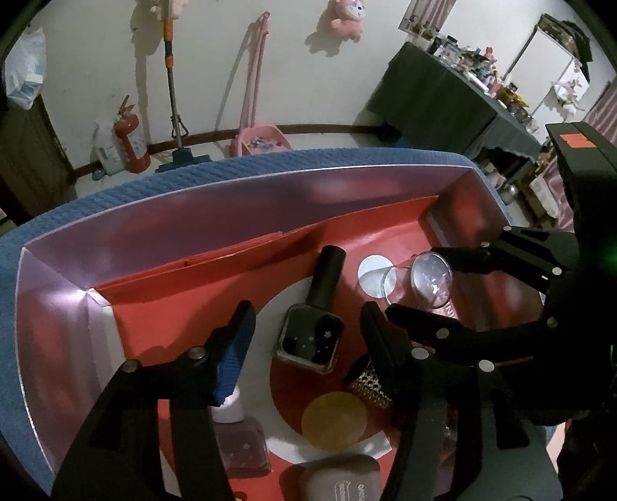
Operator: For my depth test, please say which of the cluttered dark table and the surface at (211, 242) is the farther object. Format: JSON
Robot: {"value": "cluttered dark table"}
Operator: Give the pixel coordinates of a fire extinguisher. Format: JSON
Robot: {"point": [132, 142]}
Operator: Is the surface at (379, 255) further away from the camera than the gold disc? Format: JSON
Robot: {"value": true}
Operator: How much larger is the depth of the surface at (348, 112) than that of the surface at (476, 204) (meters)? Format: JSON
Robot: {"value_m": 1.143}
